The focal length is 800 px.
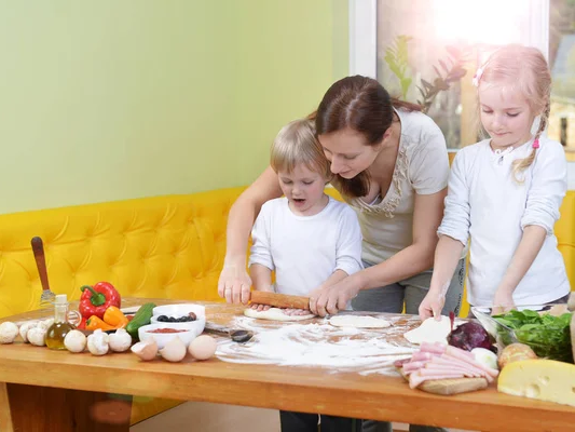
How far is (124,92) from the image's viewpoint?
369 cm

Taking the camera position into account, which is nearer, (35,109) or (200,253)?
(35,109)

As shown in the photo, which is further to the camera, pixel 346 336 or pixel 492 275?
pixel 492 275

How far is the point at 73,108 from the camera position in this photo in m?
3.39

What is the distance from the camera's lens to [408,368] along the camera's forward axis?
1.51 meters

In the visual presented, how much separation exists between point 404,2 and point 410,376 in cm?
318

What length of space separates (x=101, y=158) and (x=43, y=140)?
356 millimetres

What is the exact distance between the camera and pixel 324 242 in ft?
8.21

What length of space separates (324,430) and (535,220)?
2.65 feet

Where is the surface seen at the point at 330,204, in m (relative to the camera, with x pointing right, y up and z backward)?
(0.14, 0.04, -2.57)

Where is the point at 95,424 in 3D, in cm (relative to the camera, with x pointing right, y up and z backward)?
(-53, -58, -222)

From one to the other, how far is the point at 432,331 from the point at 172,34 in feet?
8.72

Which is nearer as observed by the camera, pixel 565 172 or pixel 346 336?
pixel 346 336

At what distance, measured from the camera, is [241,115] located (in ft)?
15.2

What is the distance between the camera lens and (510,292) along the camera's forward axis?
2.13m

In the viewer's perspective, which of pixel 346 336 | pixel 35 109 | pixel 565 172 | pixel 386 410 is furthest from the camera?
pixel 35 109

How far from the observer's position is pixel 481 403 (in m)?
1.39

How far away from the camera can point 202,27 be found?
427 centimetres

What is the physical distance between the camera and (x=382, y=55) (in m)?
4.37

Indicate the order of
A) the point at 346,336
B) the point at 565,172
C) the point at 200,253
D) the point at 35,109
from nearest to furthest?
the point at 346,336
the point at 565,172
the point at 35,109
the point at 200,253

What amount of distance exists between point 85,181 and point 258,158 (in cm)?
136

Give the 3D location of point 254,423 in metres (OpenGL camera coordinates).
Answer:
(-0.13, -0.83, -3.20)

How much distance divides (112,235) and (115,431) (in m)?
1.07
